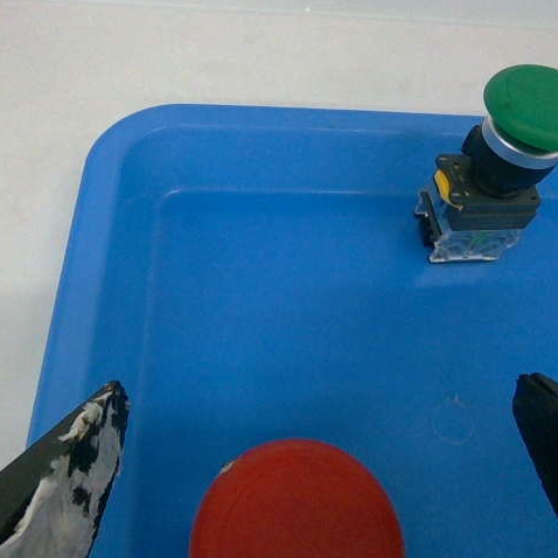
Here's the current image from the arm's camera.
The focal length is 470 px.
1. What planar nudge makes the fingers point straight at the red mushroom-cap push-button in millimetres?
left by 7 mm and down by 1 mm
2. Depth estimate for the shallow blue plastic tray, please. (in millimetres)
185 mm
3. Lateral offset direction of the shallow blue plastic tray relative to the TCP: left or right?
left
